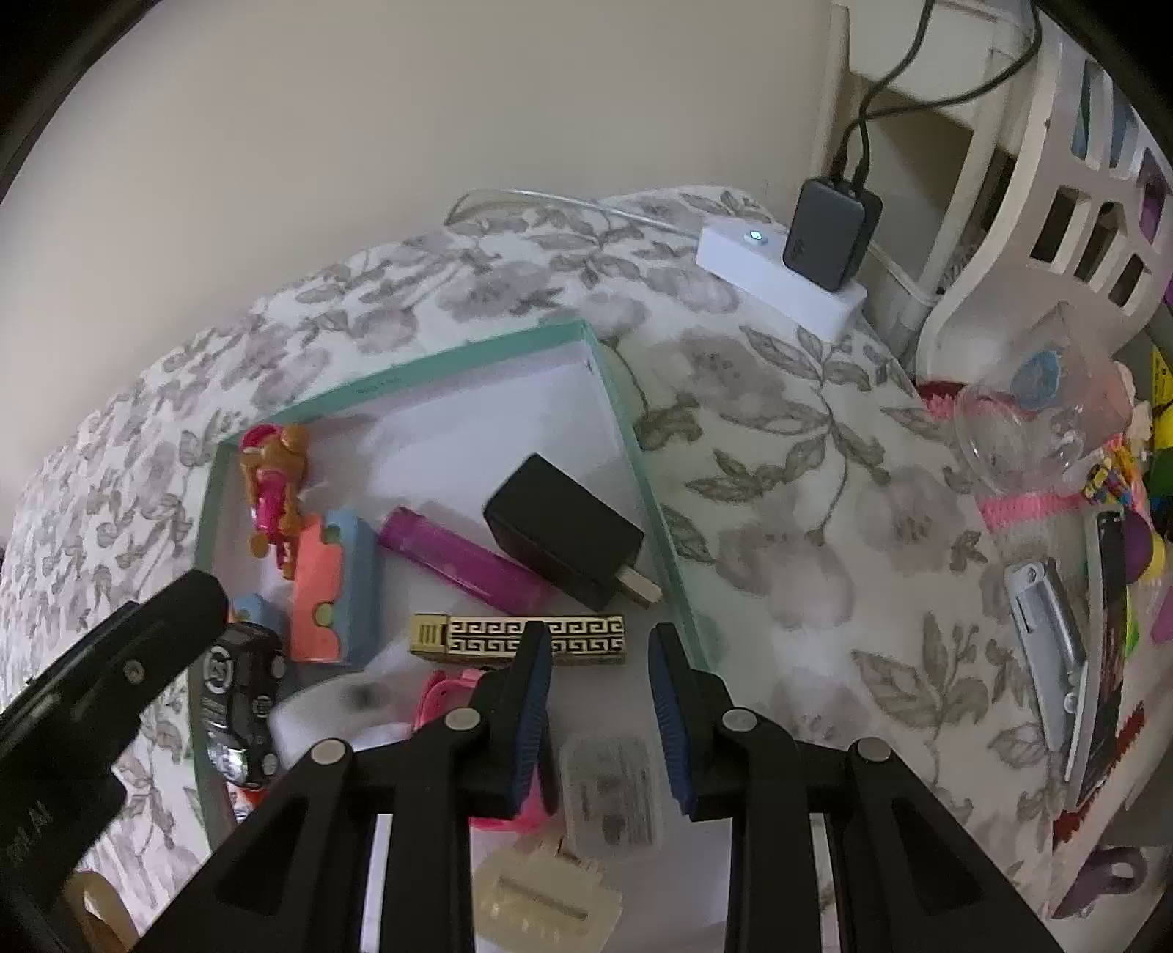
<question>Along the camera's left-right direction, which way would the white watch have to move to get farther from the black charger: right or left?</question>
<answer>Left</answer>
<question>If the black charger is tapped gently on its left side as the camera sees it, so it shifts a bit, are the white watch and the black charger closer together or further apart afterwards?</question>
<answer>Further apart</answer>
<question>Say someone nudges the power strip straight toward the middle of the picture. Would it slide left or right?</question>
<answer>Left</answer>
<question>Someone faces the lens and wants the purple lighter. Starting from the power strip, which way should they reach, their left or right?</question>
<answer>Right</answer>
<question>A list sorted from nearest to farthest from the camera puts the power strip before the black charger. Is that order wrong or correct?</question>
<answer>Wrong</answer>
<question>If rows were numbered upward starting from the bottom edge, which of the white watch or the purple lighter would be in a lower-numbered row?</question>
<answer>The white watch</answer>
